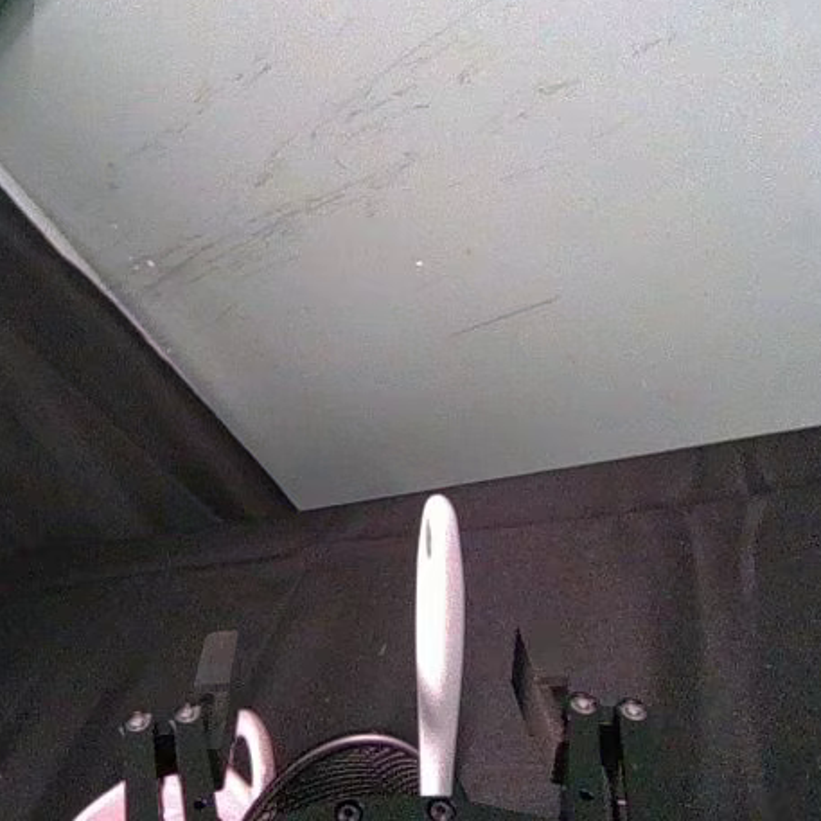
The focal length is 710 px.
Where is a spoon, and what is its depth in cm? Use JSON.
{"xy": [437, 633], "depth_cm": 16.7}
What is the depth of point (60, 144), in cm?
81.7
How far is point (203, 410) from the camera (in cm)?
100.3
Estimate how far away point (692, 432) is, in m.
0.75
